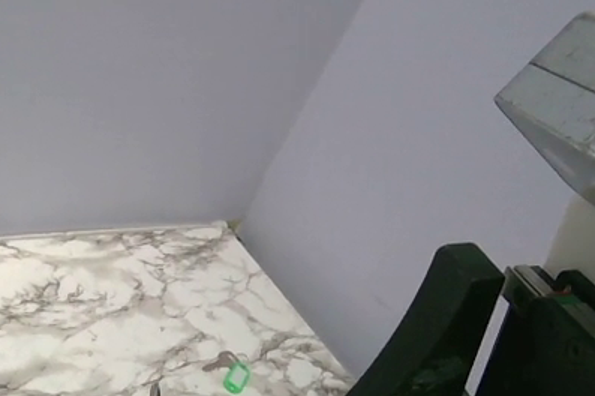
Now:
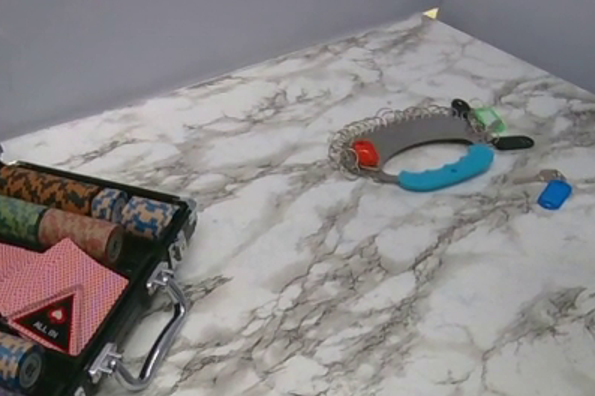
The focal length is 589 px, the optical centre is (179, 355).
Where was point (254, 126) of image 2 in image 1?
[7, 323]
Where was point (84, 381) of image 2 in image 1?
out of view
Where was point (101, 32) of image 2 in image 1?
out of view
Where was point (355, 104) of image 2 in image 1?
[128, 321]
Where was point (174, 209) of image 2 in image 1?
out of view
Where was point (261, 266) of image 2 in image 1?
out of view
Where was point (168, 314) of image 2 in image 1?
out of view
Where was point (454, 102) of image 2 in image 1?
[223, 354]
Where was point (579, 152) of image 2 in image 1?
out of view
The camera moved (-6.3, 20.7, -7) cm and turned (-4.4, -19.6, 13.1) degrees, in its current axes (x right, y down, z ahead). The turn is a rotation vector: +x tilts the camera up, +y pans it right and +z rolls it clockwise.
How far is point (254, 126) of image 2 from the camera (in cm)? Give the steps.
Same point in image 1: (7, 323)
Lens distortion: small
Corrected for the turn = (7, 323) rotated by (4.4, 19.6, -13.1) degrees = (203, 295)
Shift in y = 295 - 126 = 169 px
Pixels from centre = 295 - 355 = -60 px
Depth = (focal length * move down - pixels from centre * move ahead) / shift = (589 * 20.7 - (-60) * (-7)) / 169 = (12192.3 - 420) / 169 = 11772.3 / 169 = 69.7 cm
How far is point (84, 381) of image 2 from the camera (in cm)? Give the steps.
Same point in image 1: out of view, so can't triangulate
Depth ≈ 42.0 cm
